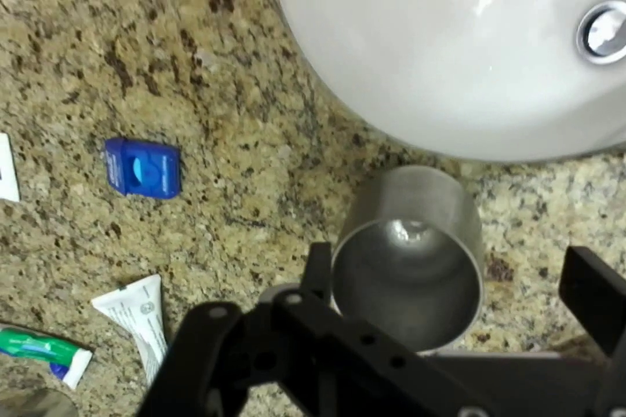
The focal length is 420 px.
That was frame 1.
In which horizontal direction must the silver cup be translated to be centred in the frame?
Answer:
left
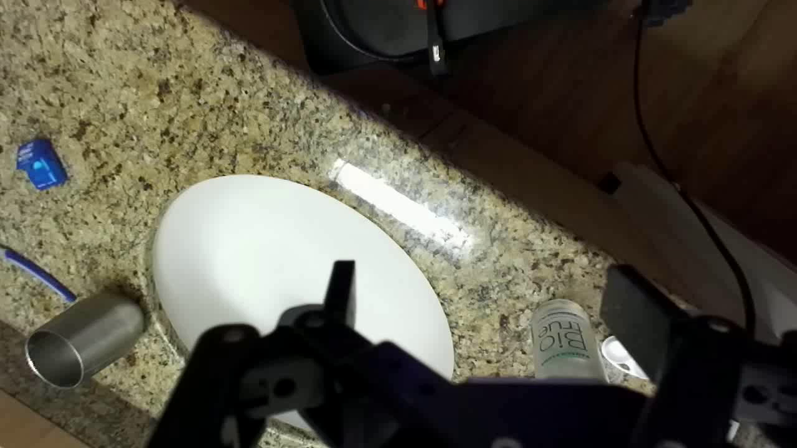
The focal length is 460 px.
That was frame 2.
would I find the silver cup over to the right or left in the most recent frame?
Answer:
left
